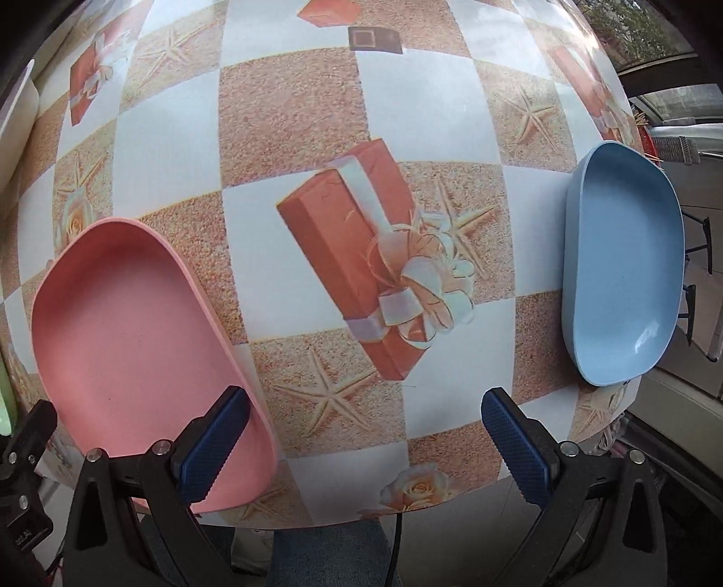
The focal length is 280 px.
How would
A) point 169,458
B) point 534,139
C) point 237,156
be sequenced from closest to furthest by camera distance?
point 169,458, point 237,156, point 534,139

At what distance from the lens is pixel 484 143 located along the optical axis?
0.418ft

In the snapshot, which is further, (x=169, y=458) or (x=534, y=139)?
(x=534, y=139)

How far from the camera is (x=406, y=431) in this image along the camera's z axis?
15.4 centimetres

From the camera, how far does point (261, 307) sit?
125 millimetres

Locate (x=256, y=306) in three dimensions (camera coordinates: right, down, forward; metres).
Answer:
(-0.051, -0.001, 0.125)

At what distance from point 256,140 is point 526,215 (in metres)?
0.15

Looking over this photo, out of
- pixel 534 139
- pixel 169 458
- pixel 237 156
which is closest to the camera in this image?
pixel 169 458

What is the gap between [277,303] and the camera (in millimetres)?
126

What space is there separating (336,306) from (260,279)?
0.04 meters

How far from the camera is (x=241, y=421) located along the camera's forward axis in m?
0.09

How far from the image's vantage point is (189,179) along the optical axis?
10.6 centimetres

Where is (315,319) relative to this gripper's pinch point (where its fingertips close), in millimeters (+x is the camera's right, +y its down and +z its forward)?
(-24, -31, 2)

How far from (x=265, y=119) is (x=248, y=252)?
0.07 m

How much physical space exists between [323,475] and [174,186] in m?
0.18

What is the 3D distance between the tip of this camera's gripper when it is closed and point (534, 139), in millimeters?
184

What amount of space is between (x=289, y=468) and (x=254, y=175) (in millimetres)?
164

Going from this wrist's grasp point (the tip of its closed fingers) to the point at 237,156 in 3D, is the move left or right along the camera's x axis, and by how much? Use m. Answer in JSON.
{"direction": "left", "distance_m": 0.062}

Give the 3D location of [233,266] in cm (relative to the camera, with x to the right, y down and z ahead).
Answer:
(-6.1, -2.0, 11.9)

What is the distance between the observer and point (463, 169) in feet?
0.42

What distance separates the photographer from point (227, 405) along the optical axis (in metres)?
0.09

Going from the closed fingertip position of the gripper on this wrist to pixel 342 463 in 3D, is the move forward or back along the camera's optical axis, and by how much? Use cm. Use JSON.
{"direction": "forward", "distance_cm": 2.2}

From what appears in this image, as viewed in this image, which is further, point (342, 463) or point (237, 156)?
point (342, 463)

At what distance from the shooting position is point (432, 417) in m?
0.15

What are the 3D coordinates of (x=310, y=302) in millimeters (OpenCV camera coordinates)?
(-25, -3, 129)
